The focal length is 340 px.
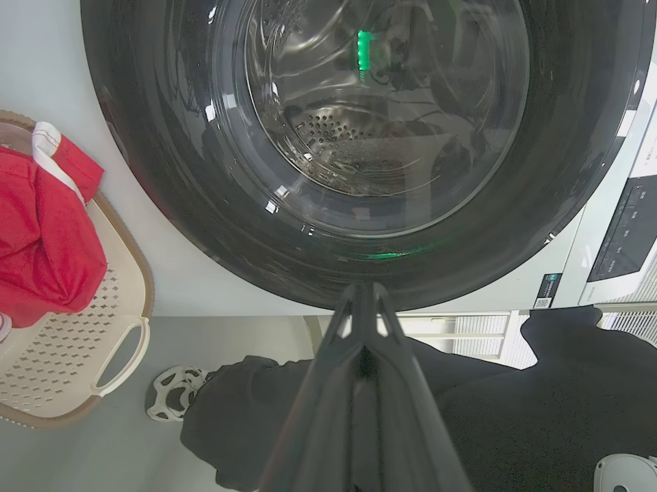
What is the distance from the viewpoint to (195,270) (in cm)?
50.9

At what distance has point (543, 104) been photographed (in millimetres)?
327

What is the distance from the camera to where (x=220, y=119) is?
414 mm

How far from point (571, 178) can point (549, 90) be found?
0.10 m

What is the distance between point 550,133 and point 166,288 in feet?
1.82

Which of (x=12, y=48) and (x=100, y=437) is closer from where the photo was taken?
(x=12, y=48)

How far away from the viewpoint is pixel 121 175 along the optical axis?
0.46 meters

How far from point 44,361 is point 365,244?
17.87 inches

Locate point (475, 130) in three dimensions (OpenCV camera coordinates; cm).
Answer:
(17.5, -14.0, 38.5)

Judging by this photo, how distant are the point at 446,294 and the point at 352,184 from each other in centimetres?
19.7

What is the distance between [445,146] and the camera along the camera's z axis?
16.04 inches

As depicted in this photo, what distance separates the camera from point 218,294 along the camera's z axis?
1.708ft

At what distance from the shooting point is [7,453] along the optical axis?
434mm

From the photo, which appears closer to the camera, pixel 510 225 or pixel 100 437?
pixel 510 225

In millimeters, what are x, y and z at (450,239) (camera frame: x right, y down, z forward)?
(163, -9, 431)

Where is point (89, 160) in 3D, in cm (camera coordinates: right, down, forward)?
(-29.9, -10.7, 44.3)

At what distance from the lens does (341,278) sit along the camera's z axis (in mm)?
457

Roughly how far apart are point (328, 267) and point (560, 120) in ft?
1.07

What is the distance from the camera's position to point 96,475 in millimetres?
571

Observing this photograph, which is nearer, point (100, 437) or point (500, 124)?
point (500, 124)

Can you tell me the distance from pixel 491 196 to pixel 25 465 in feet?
2.35
